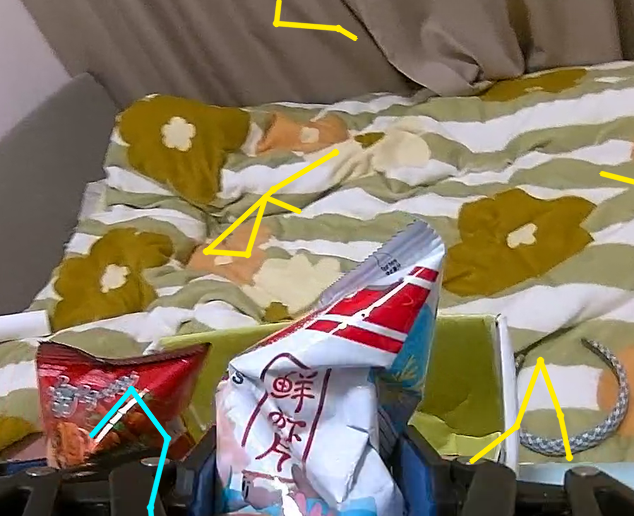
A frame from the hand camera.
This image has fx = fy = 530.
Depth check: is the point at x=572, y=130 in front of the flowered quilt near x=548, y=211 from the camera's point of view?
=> nope
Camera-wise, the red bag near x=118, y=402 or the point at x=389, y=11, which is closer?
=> the red bag near x=118, y=402
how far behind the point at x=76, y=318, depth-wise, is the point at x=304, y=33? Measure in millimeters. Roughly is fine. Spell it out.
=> three hundred fifty-one millimetres
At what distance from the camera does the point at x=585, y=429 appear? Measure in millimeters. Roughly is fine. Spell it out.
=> four hundred eighty millimetres
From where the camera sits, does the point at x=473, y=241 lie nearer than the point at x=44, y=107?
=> yep
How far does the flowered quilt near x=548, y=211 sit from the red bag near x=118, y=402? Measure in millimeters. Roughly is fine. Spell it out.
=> six hundred ninety-eight millimetres
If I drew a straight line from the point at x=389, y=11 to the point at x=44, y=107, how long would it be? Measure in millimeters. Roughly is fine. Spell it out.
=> nine hundred thirty-eight millimetres
